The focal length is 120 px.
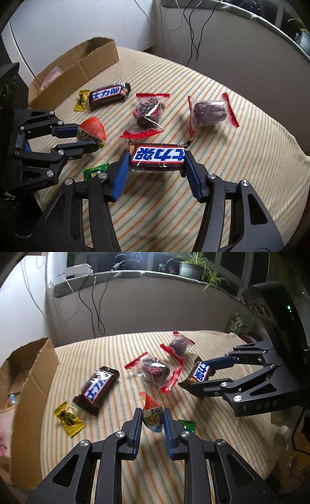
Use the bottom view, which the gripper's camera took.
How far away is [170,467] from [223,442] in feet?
0.245

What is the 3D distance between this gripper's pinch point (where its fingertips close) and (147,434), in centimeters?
3.1

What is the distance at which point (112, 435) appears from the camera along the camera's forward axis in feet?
0.251

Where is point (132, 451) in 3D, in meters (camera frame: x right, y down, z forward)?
(-0.014, 0.047, 0.068)

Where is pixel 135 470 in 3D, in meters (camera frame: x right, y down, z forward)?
(-0.018, 0.097, 0.101)

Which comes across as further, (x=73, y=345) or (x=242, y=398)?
(x=73, y=345)

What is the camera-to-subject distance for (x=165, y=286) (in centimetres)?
45.7

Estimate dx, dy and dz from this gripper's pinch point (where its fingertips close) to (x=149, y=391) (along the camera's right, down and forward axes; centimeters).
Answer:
(-0.5, -1.9, 4.8)

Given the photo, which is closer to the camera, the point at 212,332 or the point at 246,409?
the point at 246,409

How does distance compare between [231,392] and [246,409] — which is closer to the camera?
[246,409]

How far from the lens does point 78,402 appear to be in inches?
5.26

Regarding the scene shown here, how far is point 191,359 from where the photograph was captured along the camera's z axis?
0.800 ft

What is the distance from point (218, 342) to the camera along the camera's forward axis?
0.319m

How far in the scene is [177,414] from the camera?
15.6cm

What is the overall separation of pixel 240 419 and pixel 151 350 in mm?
218

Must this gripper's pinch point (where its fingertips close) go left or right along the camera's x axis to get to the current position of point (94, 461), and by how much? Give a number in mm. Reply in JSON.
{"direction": "left", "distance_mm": 41}

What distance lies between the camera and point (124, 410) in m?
0.153

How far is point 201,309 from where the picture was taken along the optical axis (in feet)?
1.952

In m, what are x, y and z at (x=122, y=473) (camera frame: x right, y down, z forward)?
(-0.033, 0.100, 0.096)

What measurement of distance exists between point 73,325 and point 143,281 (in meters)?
0.400

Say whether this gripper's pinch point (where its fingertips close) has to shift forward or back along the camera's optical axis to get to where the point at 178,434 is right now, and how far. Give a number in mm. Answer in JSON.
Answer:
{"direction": "back", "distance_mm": 50}

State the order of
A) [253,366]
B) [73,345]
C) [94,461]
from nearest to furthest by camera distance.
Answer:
[94,461] < [73,345] < [253,366]

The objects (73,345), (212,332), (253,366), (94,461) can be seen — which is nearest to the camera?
(94,461)

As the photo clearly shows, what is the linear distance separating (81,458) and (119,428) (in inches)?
3.39

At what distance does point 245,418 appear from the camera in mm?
152

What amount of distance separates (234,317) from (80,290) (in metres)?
1.027

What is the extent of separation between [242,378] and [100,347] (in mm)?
260
